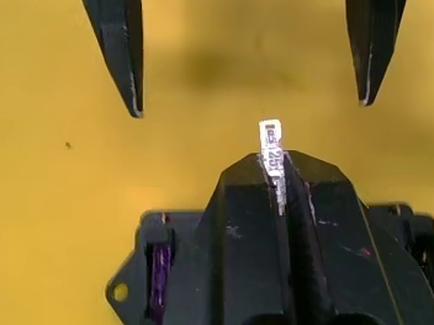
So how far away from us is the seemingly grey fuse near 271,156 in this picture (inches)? around 3.7 inches
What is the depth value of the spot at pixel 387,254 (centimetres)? around 6.8 centimetres
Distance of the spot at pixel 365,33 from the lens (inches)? around 5.7 inches
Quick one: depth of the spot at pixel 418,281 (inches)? around 2.6 inches
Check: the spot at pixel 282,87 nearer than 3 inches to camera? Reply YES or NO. NO
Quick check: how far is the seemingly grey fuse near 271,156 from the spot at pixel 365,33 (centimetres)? around 7.2 centimetres
